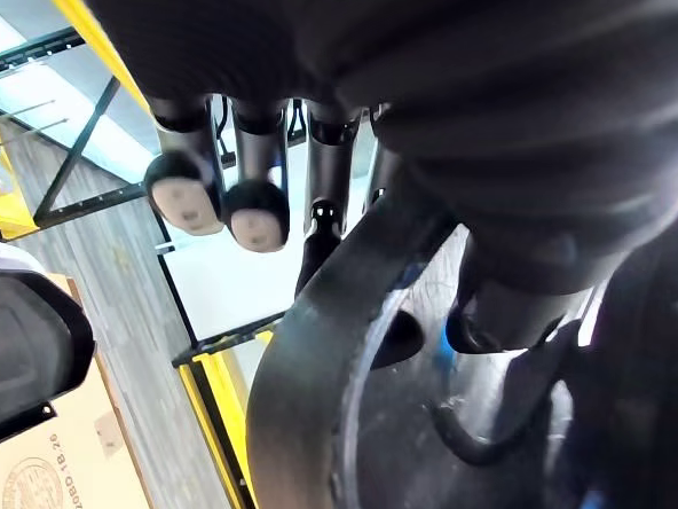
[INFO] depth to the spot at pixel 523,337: 3.2 in
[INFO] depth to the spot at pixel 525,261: 2.4 in
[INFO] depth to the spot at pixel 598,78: 1.6 in
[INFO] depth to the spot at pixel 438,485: 4.9 in
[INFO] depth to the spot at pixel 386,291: 2.5 in
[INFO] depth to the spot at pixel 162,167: 4.0 in
